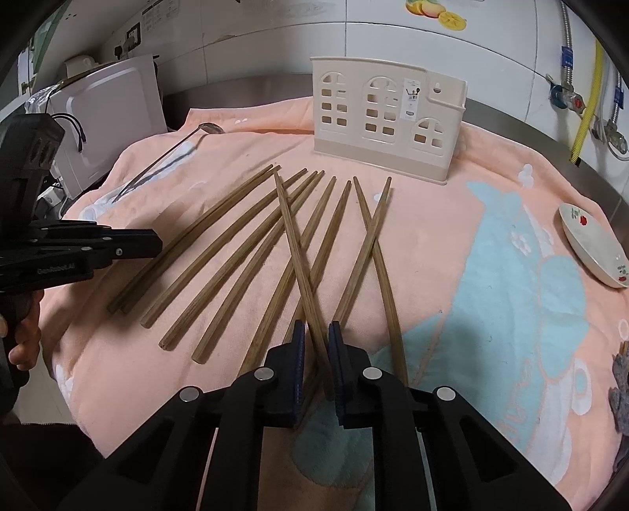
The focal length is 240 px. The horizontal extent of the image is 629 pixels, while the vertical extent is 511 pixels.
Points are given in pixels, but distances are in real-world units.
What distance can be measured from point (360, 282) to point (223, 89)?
50.0cm

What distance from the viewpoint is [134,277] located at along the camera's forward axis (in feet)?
0.538

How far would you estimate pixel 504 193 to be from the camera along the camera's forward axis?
0.882ft

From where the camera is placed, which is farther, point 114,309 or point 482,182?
point 482,182

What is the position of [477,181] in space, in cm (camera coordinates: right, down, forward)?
(24.7, -13.1, 28.6)

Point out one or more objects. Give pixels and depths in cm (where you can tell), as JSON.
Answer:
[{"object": "crossing chopstick", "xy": [298, 259], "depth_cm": 17.3}, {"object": "white appliance", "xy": [110, 117]}]

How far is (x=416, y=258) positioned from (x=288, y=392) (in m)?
0.148

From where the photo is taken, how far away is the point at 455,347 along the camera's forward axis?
127mm

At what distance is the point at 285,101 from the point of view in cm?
36.6

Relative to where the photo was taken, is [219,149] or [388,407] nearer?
[388,407]

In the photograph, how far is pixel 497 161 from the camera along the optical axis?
0.284 meters

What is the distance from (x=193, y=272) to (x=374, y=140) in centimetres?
25.1

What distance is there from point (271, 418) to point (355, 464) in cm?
6.4

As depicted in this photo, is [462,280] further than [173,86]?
No

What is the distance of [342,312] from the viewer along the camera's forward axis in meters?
0.147

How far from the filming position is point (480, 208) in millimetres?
234

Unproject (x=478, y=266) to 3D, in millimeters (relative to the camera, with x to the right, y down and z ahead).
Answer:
(141, -1, 172)

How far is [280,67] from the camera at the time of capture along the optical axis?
1.122 ft
